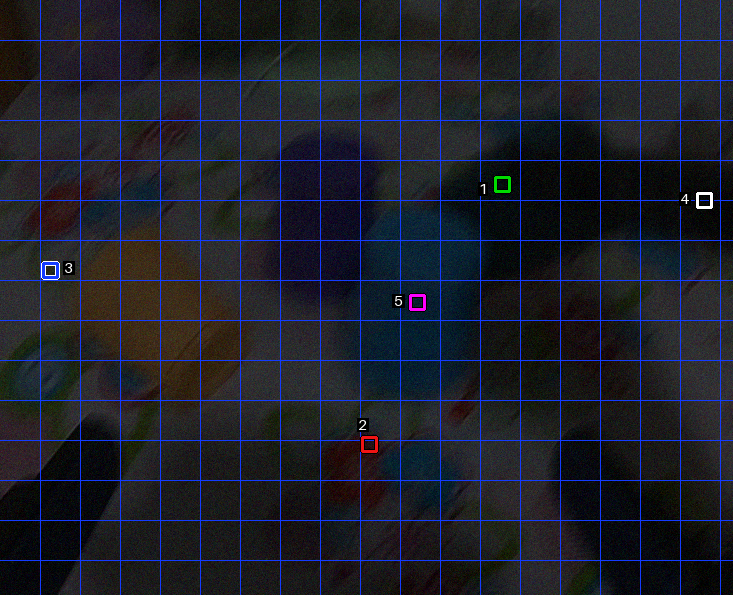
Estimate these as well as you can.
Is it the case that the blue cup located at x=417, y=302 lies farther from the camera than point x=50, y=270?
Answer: No.
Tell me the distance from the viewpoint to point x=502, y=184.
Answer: ~8.0 inches.
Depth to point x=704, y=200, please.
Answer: ~4.0 inches.
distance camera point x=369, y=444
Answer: ~9.5 inches.
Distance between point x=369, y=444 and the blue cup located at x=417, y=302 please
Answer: ~3.0 inches.
